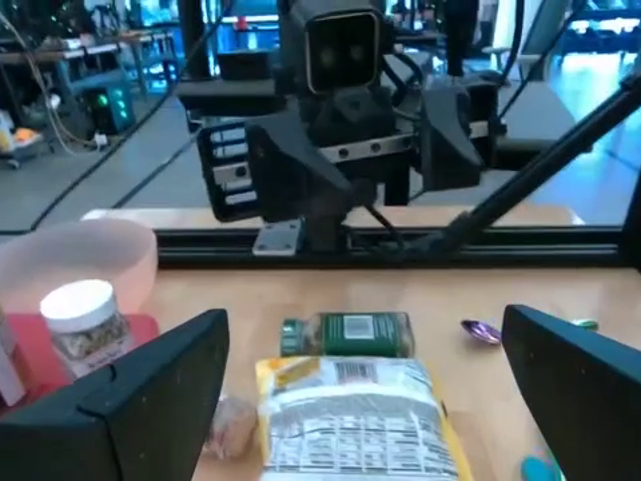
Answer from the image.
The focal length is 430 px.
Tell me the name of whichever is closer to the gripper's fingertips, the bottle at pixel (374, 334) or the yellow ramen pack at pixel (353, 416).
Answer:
yellow ramen pack
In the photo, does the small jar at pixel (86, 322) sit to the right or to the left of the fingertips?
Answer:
left
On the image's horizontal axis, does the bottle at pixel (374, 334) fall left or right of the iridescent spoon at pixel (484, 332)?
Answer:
left
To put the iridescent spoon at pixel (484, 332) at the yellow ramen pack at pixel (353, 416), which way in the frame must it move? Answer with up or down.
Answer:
down
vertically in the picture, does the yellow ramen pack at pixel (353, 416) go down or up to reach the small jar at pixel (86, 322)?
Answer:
up
